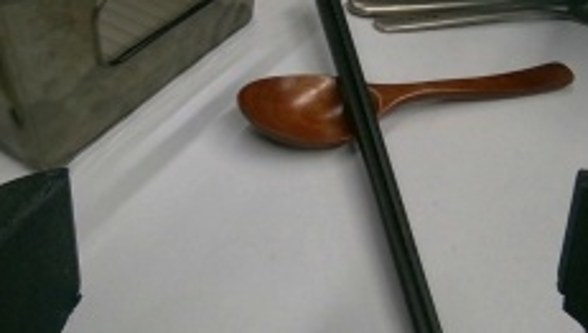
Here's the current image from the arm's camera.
Query: Of the point at x=230, y=31 and the point at x=103, y=275, which has the smaller depth? Answer in JSON.
Result: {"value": "point at x=103, y=275"}
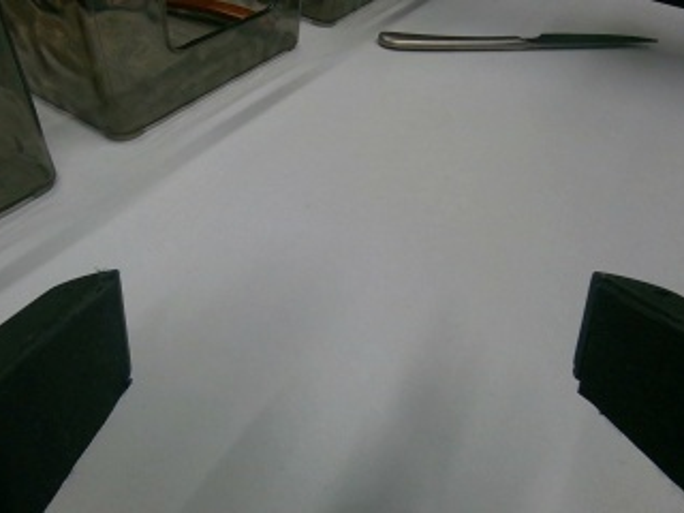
Query: Of the point at x=490, y=24 and the point at x=449, y=240, which has the smaller depth? Answer in JSON.
Result: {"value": "point at x=449, y=240"}
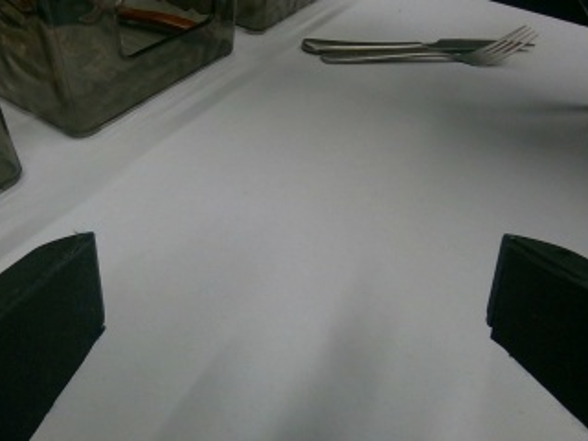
Query: Of the point at x=298, y=296 and the point at x=285, y=129, which has the smaller depth? Answer in JSON.
Result: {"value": "point at x=298, y=296"}
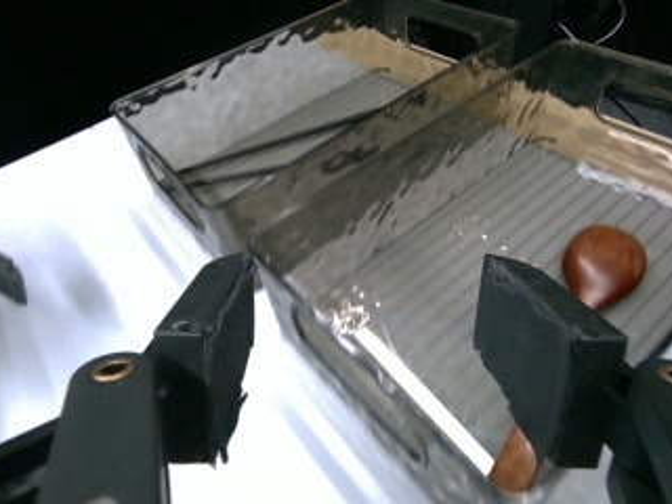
Query: Of the point at x=639, y=326 and the point at x=532, y=64, which has the smaller depth? Answer in JSON.
Result: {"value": "point at x=639, y=326"}
